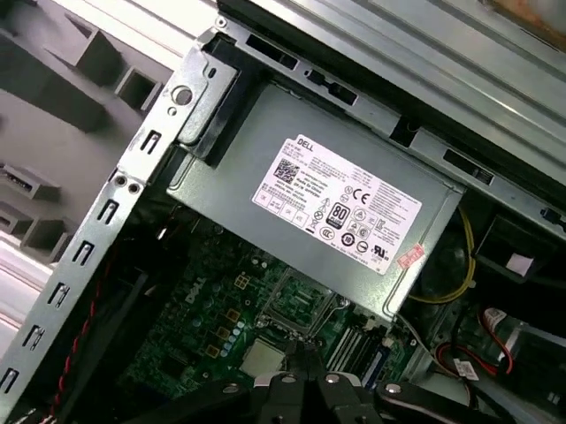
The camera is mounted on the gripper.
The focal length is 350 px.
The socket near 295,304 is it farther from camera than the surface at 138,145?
Yes
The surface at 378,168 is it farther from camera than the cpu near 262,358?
No
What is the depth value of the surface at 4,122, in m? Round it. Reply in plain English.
Relative to the camera, the surface at 4,122 sits at a depth of 0.32 metres.
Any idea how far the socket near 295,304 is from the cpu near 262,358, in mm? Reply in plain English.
The actual distance between the socket near 295,304 and the cpu near 262,358 is close to 56 millimetres.
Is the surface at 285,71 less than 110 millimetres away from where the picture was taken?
No
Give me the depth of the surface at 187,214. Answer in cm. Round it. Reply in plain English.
Along the camera's viewing axis, the surface at 187,214 is 28 centimetres out.
